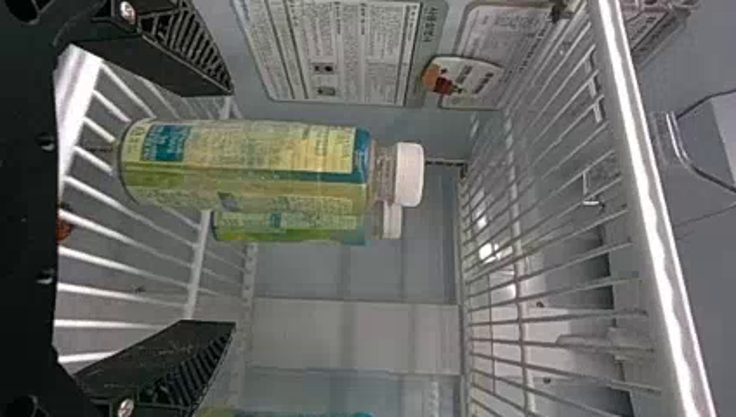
* **the bottle at [221, 165] physical width (millimeters):** 55
* **real length of the bottle at [221, 165] (millimeters):** 175
